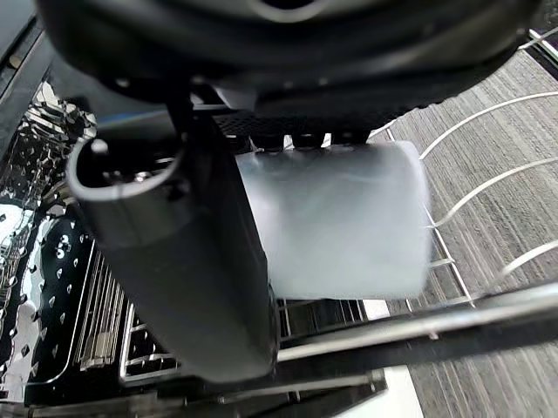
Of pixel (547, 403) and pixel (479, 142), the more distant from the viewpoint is pixel (479, 142).
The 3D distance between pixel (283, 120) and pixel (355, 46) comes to 1.7 in.
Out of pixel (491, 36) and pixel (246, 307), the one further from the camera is pixel (246, 307).
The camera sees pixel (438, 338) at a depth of 4.2 in.
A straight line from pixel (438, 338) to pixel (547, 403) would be 17.6 in long.
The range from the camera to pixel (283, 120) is 3.3 in.
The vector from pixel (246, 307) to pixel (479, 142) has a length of 25.1 in.
